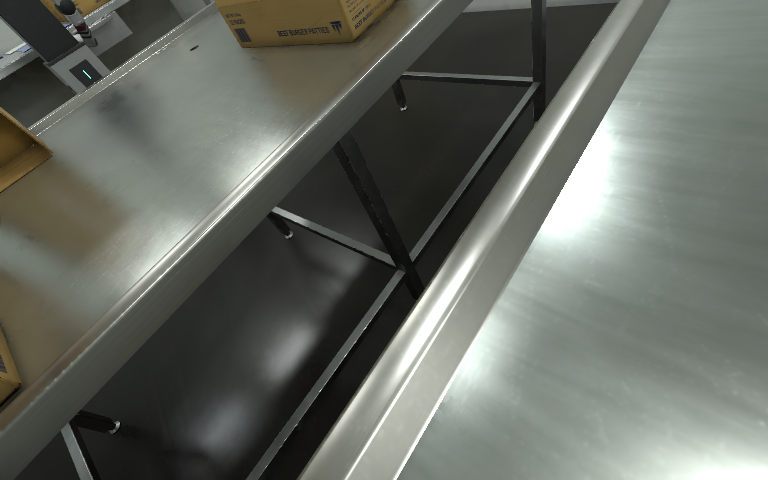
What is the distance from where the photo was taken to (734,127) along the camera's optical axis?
1.073ft

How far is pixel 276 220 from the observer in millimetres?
1658

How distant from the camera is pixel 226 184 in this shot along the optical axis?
0.554m

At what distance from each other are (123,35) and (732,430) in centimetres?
337.3

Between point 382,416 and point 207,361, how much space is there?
4.740 feet

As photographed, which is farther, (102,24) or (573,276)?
(102,24)

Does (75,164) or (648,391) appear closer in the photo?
(648,391)

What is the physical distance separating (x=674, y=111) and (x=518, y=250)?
0.729ft

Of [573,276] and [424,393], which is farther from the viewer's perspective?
[573,276]

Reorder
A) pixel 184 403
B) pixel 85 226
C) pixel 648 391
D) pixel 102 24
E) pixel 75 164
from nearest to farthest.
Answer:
pixel 648 391
pixel 85 226
pixel 75 164
pixel 184 403
pixel 102 24

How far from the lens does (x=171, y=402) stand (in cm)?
139.6

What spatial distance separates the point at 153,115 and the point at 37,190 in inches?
11.52

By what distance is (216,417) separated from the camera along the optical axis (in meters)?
1.295

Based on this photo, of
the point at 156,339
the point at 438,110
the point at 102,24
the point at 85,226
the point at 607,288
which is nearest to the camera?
the point at 607,288

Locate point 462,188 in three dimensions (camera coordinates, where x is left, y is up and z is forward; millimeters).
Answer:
(-273, 179, 1267)

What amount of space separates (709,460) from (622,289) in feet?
0.364

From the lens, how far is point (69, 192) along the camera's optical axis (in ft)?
2.412

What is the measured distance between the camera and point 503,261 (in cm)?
31.1

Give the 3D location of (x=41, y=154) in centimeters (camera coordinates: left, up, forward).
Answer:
(88.9, 22.2, 94.5)

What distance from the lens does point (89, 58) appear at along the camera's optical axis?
1.897 m

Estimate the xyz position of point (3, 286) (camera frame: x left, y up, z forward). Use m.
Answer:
(0.612, -0.075, 0.585)

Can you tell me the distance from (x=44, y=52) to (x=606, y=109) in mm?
2474

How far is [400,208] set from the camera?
1638 millimetres
